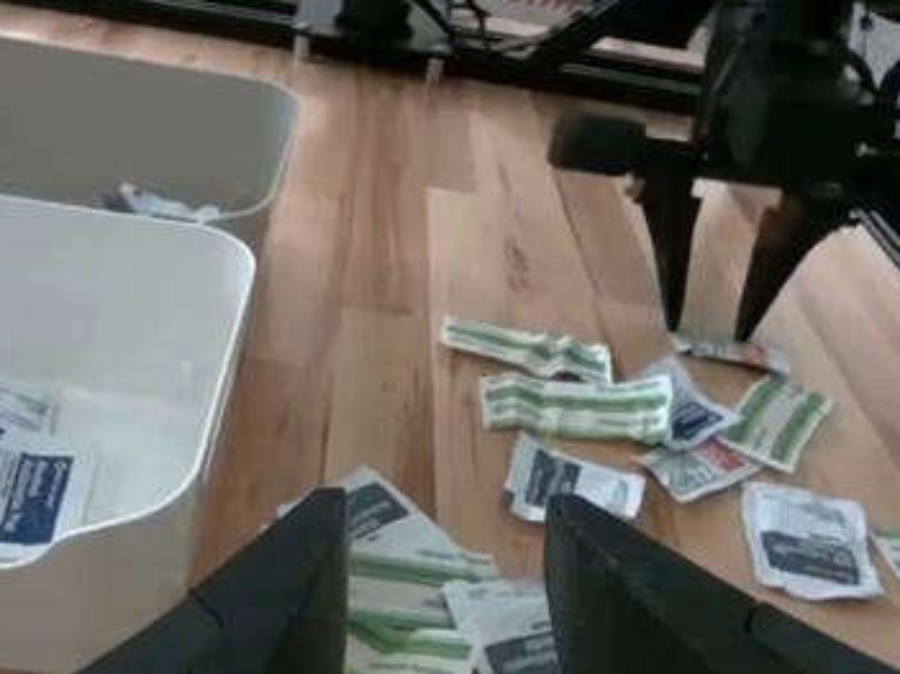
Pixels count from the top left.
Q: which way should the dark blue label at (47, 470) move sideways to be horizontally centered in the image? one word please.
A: right
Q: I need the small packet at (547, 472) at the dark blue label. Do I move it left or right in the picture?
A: left
